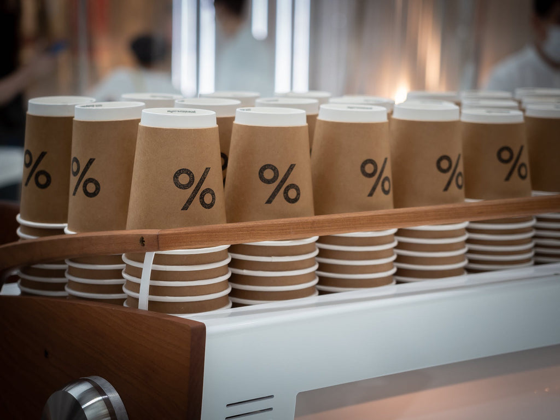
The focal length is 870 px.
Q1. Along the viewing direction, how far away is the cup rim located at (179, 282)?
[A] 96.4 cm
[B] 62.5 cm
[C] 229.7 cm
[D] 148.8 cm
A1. [B]

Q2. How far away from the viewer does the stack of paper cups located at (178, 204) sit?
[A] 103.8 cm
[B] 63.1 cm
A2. [B]

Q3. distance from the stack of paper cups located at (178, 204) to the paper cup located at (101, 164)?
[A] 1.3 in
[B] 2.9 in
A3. [B]

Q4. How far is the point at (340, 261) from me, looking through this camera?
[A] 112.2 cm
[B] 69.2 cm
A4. [B]

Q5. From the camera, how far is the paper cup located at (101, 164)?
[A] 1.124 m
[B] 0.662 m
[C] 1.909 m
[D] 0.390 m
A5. [B]

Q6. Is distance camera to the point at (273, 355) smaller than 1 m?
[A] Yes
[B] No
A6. [A]

